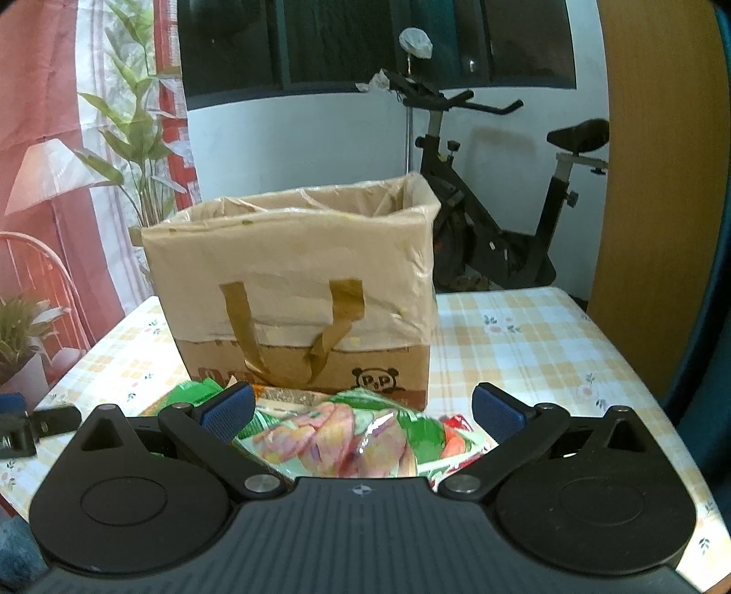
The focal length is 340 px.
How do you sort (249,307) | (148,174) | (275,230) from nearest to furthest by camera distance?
(275,230) < (249,307) < (148,174)

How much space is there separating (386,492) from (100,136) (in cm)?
83.6

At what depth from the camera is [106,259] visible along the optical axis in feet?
1.94

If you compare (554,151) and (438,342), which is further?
(554,151)

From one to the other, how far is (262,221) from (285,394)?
0.559 ft

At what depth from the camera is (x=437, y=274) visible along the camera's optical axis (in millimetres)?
1527

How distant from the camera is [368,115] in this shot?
1458mm

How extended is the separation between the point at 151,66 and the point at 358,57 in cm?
119.1

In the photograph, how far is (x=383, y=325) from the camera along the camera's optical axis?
304 millimetres

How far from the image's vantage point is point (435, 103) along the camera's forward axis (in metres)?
1.02

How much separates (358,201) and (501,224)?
1.18 m

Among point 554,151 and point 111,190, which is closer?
point 111,190

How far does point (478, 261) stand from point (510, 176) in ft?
1.35

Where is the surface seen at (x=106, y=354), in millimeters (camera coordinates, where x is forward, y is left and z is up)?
(493, 477, -95)

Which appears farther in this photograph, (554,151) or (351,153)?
(351,153)

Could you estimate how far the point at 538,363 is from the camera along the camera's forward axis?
1.307ft

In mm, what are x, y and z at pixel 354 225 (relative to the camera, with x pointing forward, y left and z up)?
(262, 7, 61)

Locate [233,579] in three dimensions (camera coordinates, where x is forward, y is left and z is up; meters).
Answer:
(0.032, 0.018, -0.037)

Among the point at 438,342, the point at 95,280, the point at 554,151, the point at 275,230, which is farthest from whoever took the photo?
the point at 554,151

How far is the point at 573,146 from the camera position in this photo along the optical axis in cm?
79.5

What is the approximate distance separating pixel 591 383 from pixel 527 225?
113.7 cm

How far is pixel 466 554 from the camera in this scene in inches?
1.51

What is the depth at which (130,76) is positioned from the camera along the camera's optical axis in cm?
53.6
